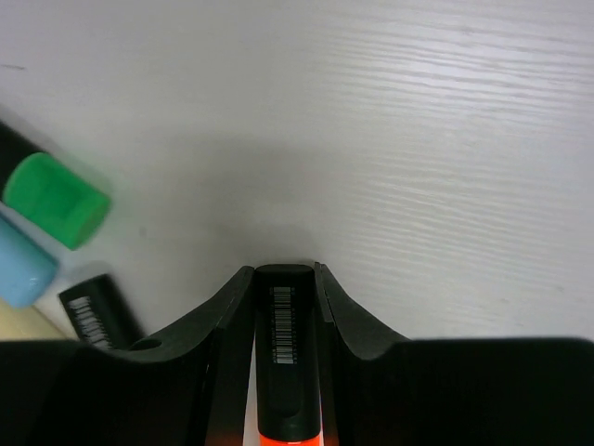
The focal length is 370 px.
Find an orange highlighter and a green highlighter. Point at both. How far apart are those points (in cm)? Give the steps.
Orange highlighter: at (285, 287), depth ≈ 13.5 cm
Green highlighter: at (52, 197), depth ≈ 14.0 cm
Gap in the image plane ≈ 9.6 cm
Depth gap = 14.0 - 13.5 = 0.5 cm
Distance = √(gap in the image plane² + depth gap²) = √(9.6² + 0.5²) = 9.6 cm
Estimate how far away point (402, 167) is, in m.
0.141
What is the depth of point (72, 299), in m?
0.155
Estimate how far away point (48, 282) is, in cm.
15.3
